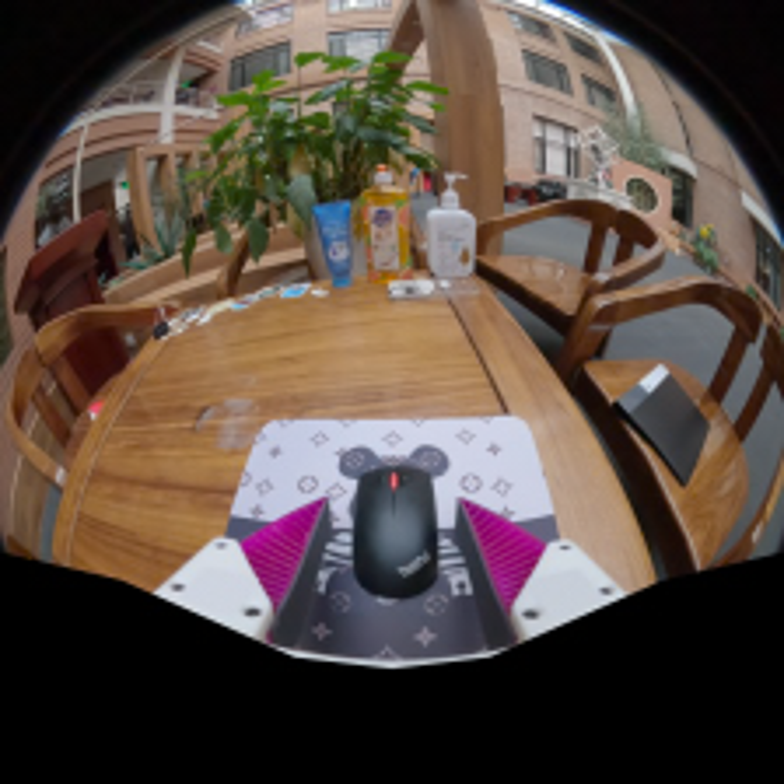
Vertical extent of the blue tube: 0.153 metres
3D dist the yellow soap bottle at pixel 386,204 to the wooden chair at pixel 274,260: 1.241 metres
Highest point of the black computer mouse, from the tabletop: 0.037 metres
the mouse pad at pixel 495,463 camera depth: 0.237 metres
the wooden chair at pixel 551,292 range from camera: 0.869 metres
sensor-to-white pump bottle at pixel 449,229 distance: 0.476 metres
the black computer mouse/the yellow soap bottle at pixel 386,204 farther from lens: The yellow soap bottle
